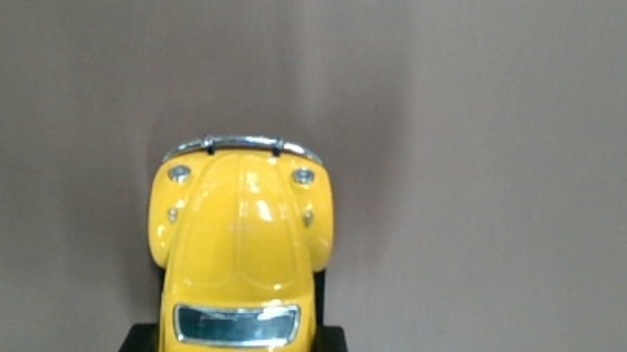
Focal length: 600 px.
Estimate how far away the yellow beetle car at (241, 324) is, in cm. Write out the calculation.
Real size ≈ 3.7 cm
Edges: (160, 324), (315, 324)
Size in the image = 315 − 160 = 155 px
Distance from the camera = focal length × real size / size in the image = 600 × 3.7 / 155 = 14.3 cm
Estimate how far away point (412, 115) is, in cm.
16.4
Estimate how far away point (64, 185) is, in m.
0.163
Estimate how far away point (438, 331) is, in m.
0.173
